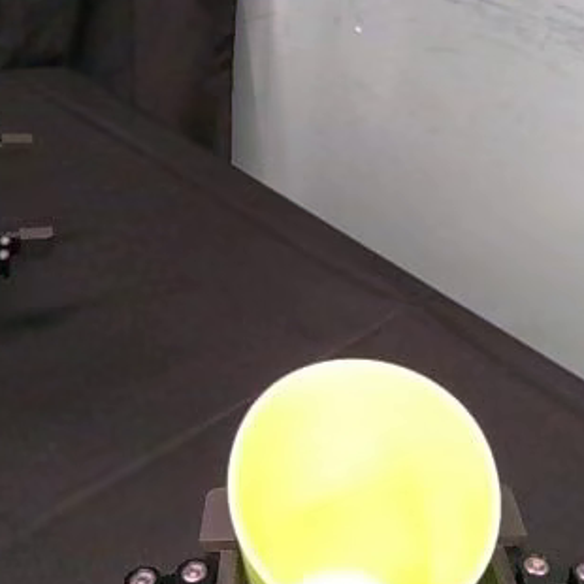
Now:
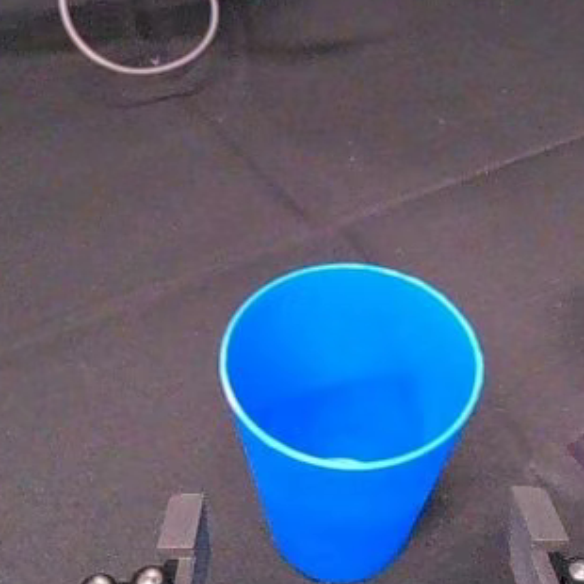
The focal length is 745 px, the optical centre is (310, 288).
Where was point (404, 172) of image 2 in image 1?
[100, 456]
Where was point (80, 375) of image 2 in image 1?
out of view
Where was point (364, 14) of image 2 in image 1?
[75, 275]
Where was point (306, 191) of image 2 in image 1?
[5, 491]
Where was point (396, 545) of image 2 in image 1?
out of view
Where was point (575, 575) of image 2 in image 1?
on the gripper
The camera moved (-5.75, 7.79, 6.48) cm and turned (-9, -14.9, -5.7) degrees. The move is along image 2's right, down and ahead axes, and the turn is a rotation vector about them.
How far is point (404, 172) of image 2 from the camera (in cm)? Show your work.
In image 1: (100, 456)
Lens distortion: small
With the camera's turn undone = (100, 456) rotated by (9, 14.9, 5.7) degrees = (292, 321)
Disparity in y = 321 - 172 = 149 px
Pixels from centre = 321 - 288 = 33 px
Depth = (focal length × move down - pixels from centre × move ahead) / disparity = (745 × 7.79 - 33 × 6.48) / 149 = (5803.55 - 213.84) / 149 = 5589.71 / 149 = 37.5 cm
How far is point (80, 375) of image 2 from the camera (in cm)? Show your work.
In image 1: out of view, so can't triangulate
Depth by eye ≈ 27.8 cm
